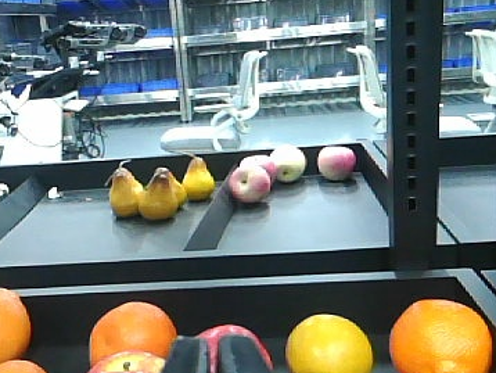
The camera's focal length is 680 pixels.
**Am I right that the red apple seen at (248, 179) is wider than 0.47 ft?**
No

